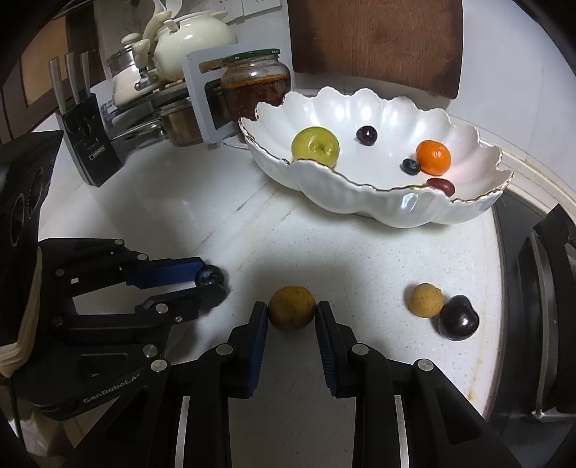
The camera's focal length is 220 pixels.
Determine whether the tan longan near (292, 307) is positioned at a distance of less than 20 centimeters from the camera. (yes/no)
Yes.
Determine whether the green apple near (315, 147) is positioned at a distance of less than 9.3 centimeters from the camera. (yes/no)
No.
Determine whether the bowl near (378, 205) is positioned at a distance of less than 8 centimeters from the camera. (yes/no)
No.
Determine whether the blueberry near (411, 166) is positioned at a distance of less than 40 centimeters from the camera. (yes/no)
Yes.
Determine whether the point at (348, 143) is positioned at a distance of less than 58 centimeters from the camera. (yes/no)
Yes.
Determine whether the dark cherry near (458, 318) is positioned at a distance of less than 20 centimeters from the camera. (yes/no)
Yes.
